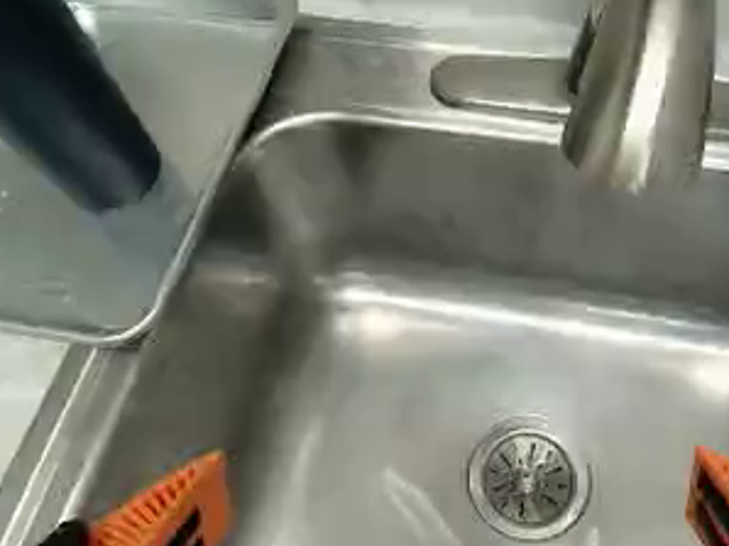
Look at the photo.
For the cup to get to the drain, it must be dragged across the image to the right.
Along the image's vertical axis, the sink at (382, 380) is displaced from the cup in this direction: down.
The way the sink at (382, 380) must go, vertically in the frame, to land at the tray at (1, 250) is up.
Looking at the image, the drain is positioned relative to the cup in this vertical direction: down.
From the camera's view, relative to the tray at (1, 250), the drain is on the right.
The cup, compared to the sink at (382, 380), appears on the left side in the image.
